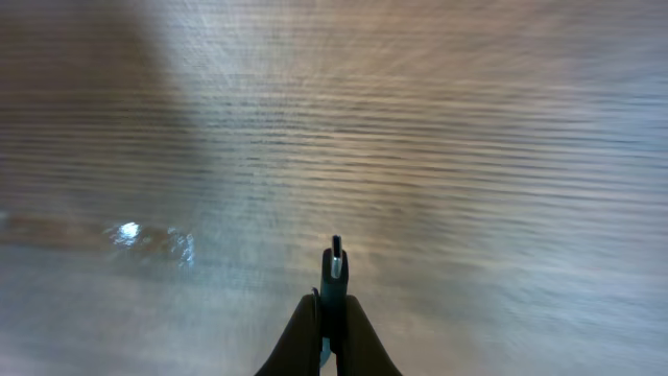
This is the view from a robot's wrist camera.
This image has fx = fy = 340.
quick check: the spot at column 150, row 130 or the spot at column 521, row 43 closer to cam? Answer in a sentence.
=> Of the spot at column 150, row 130 and the spot at column 521, row 43, the lower depth value goes to the spot at column 521, row 43.
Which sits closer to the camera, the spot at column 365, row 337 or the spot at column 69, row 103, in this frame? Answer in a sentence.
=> Of the spot at column 365, row 337 and the spot at column 69, row 103, nearest the camera position is the spot at column 365, row 337.
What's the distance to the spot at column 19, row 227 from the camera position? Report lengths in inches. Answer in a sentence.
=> Seen from the camera, the spot at column 19, row 227 lies at a depth of 5.6 inches.
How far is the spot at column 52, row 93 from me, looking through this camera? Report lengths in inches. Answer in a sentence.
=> The spot at column 52, row 93 lies at roughly 4.6 inches from the camera.
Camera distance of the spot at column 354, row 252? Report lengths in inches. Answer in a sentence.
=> Measured from the camera, the spot at column 354, row 252 is 4.9 inches away.
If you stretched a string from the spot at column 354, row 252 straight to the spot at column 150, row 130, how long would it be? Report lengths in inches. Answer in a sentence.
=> The spot at column 354, row 252 and the spot at column 150, row 130 are 3.3 inches apart.
